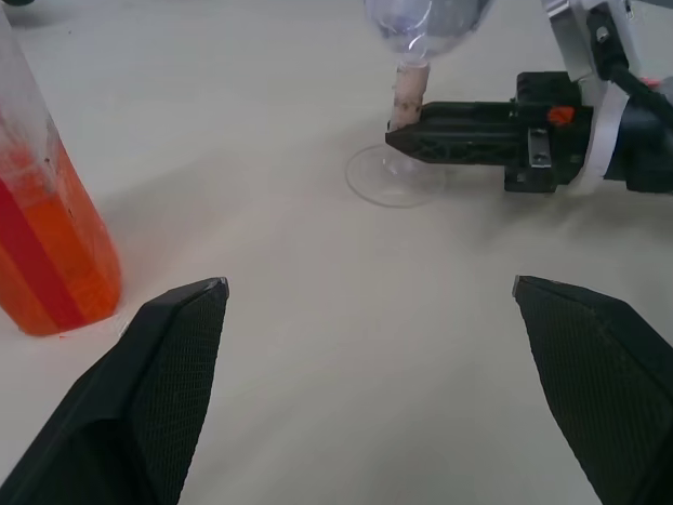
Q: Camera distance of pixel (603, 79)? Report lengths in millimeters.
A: Approx. 185 millimeters.
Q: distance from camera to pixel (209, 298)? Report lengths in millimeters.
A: Approx. 92 millimeters.
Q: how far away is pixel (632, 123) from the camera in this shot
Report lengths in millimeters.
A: Approx. 195 millimeters.
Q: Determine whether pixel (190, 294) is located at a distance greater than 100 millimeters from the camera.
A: No.
